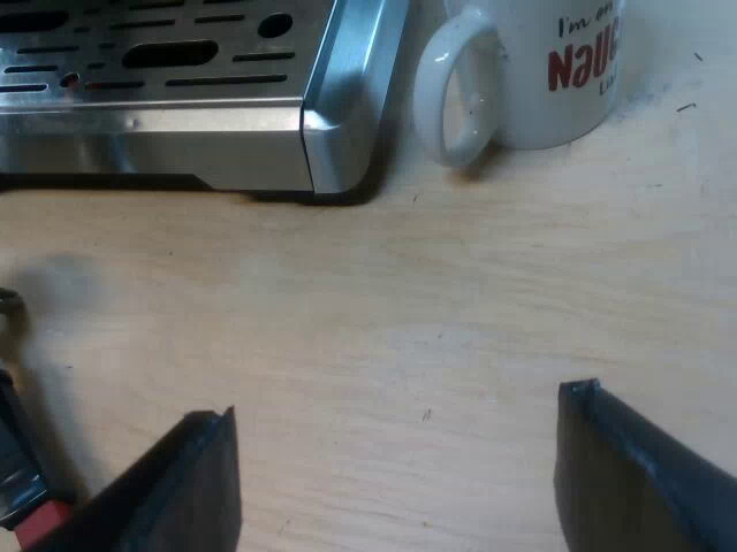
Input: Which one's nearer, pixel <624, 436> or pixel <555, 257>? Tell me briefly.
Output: For pixel <624, 436> versus pixel <555, 257>, closer to the camera is pixel <624, 436>.
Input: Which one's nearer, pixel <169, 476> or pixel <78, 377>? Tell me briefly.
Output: For pixel <169, 476> versus pixel <78, 377>, closer to the camera is pixel <169, 476>.
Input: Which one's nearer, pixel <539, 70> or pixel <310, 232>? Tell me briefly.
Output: For pixel <539, 70> versus pixel <310, 232>, closer to the camera is pixel <539, 70>.
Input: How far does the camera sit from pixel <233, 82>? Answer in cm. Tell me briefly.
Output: The camera is separated from pixel <233, 82> by 35.1cm.
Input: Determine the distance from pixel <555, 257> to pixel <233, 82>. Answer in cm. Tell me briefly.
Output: A straight line from pixel <555, 257> to pixel <233, 82> would be 17.9cm long.
